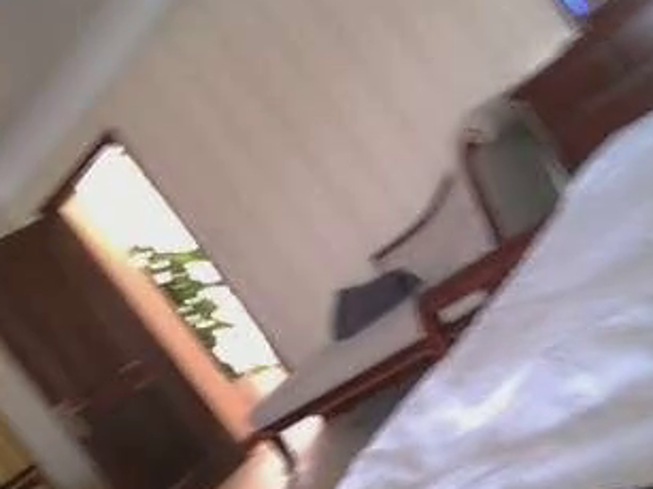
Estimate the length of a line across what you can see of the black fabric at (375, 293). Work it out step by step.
Physical size: about 43.9 cm
Edge pixels: (333, 322), (407, 273)
Size in pixels = sqrt((407 - 333)^2 + (322 - 273)^2) = 89 px
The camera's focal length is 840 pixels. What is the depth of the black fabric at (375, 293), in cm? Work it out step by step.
Distance = focal length * physical size / size in pixels = 840 * 43.9 / 89 = 414.3 cm
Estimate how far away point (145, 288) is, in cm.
536.5
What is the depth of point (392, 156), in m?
3.96
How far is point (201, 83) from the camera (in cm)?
425.5
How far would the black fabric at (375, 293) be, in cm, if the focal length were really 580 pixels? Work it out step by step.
Distance = focal length * physical size / size in pixels = 580 * 43.9 / 89 = 286.1 cm
